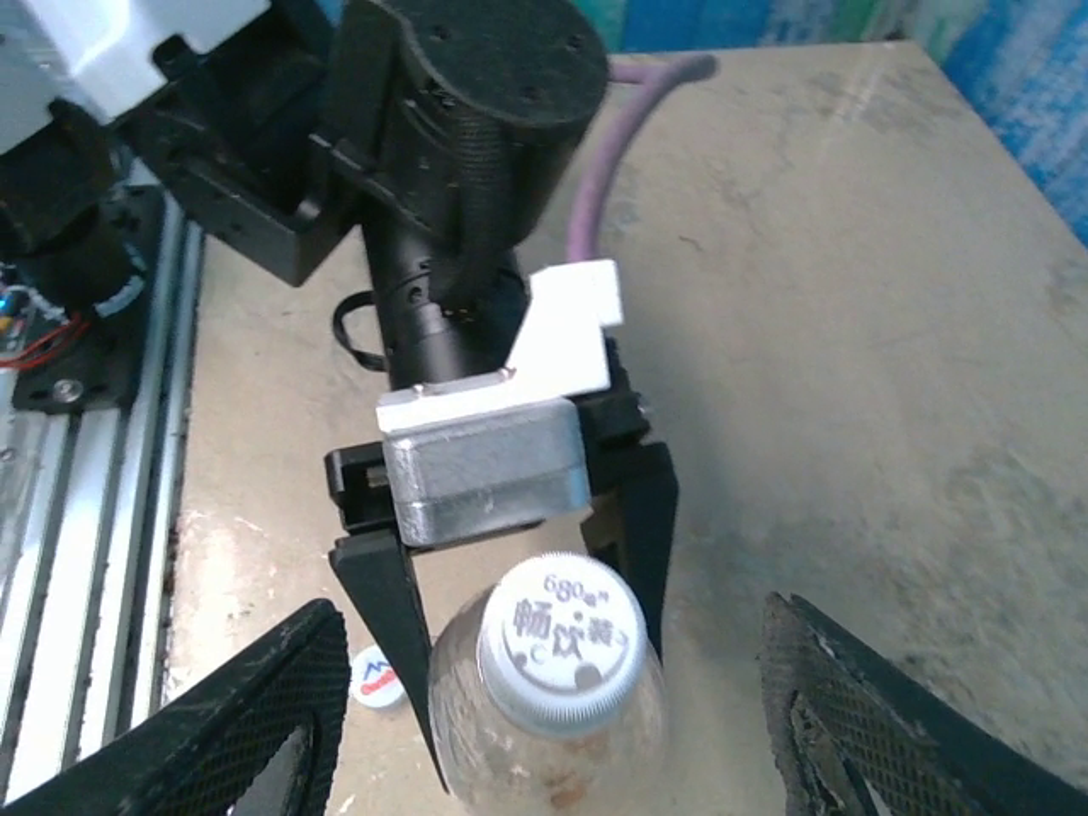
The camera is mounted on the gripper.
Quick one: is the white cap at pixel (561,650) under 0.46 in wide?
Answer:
Nope
